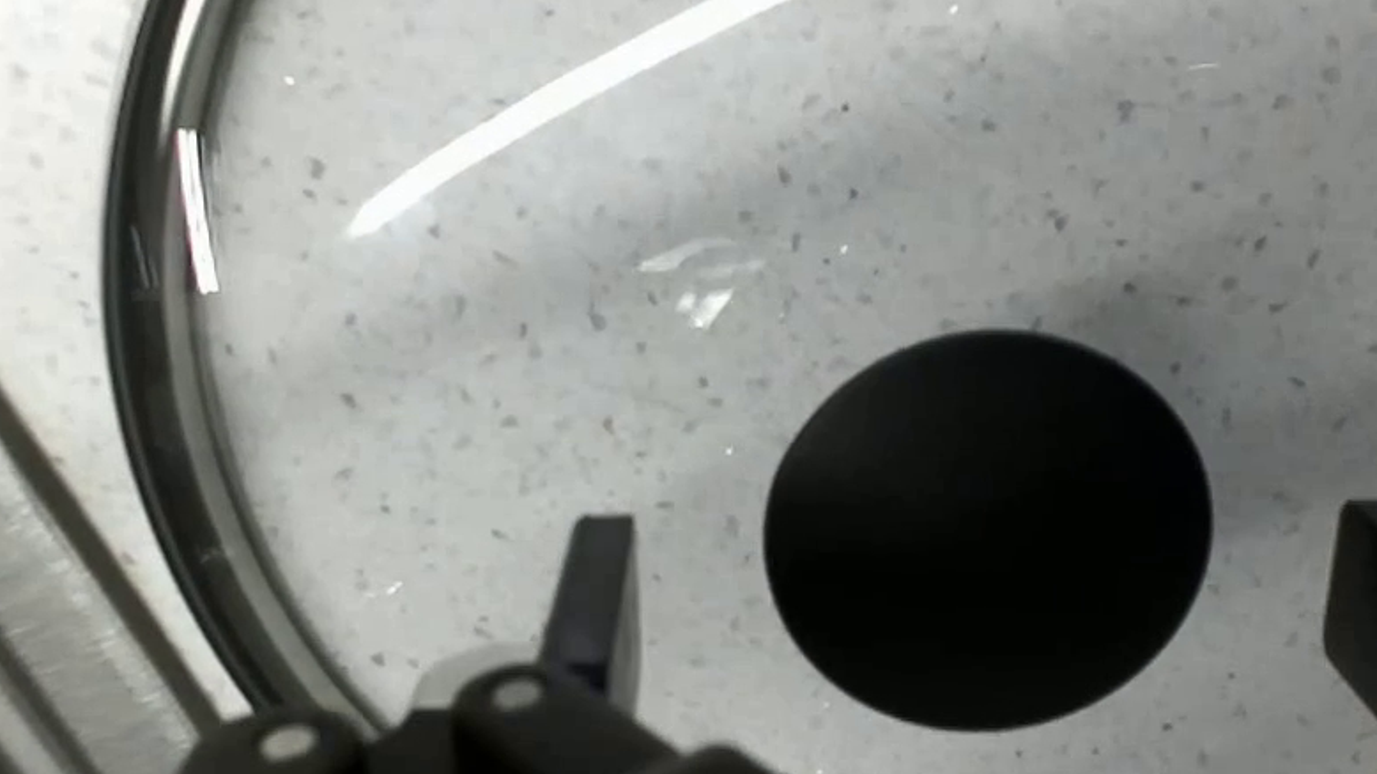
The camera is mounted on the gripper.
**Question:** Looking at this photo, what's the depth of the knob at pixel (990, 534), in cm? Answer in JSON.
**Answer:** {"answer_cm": 16.7}

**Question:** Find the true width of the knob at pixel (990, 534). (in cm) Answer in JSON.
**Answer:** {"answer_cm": 5.8}

